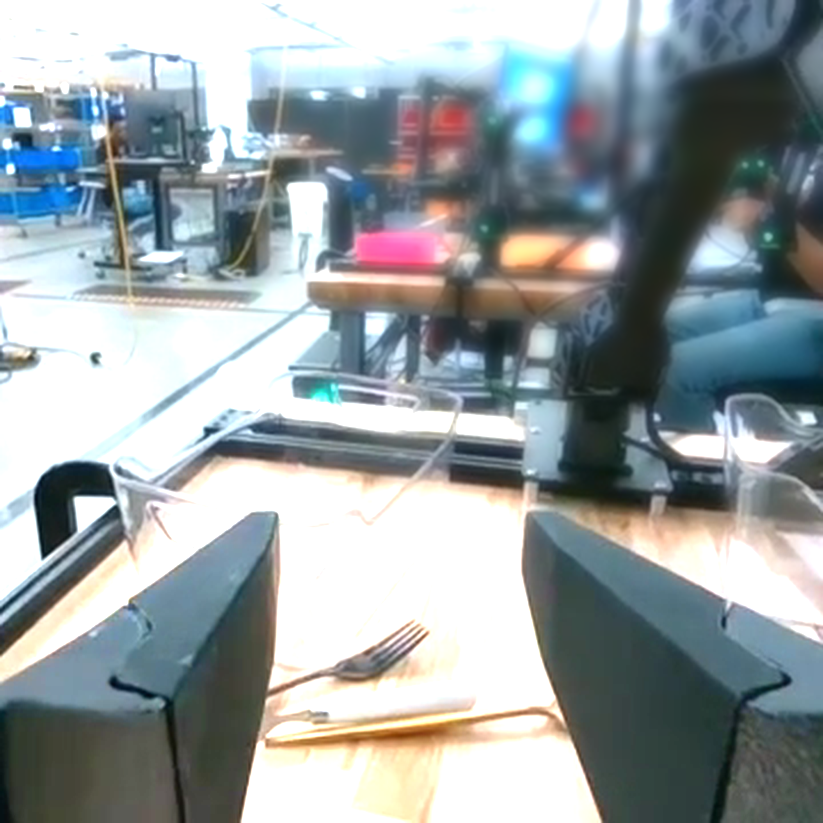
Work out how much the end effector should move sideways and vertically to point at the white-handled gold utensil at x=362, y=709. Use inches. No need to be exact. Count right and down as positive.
[0, 9]
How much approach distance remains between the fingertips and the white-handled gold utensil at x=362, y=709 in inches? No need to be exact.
9
